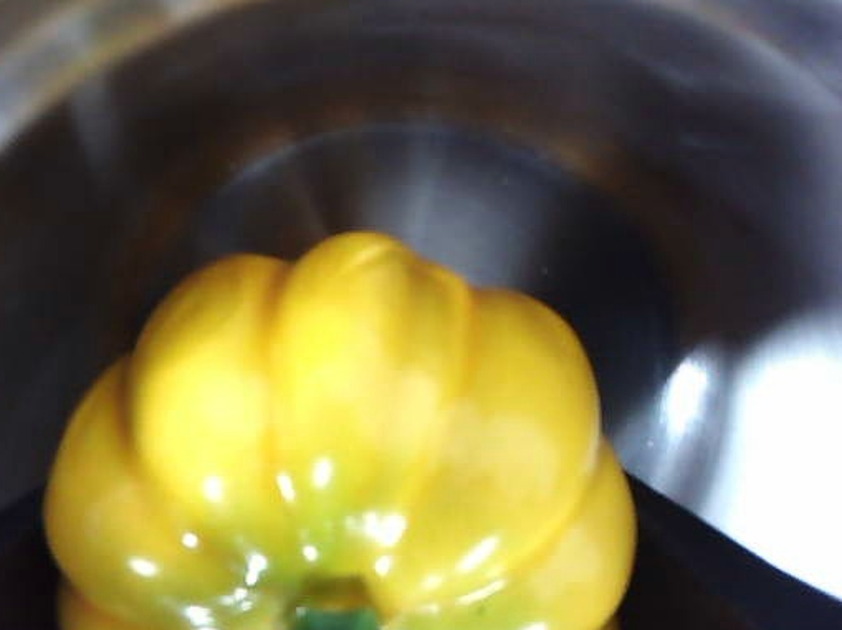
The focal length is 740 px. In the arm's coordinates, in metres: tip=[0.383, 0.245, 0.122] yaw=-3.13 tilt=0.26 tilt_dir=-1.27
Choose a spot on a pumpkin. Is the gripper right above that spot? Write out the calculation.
Pumpkin: pixel (341, 468)
Going straight down, the gripper lands at: (341, 481)
Offset right in the image: about 0.003 m
Offset up in the image: about 0.019 m
Image right, in the arm's axes = (cos(yaw), sin(yaw)) = (cos(-3.13), sin(-3.13)) = (-1.000, -0.012)
Image up, in the arm's axes = (-sin(yaw), cos(yaw)) = (0.012, -1.000)
Move = offset right * image right + offset up * image up = 0.003 * (-1.000, -0.012) + 0.019 * (0.012, -1.000) = (-0.003, -0.019) m
Target = tip + move = (0.383, 0.245) + (-0.003, -0.019) = (0.380, 0.226) m
Distance to move = sqrt((-0.003)^2 + (-0.019)^2) = 0.019 m
Lined up (within 0.02 m)? 0.019 < 0.02, so yes
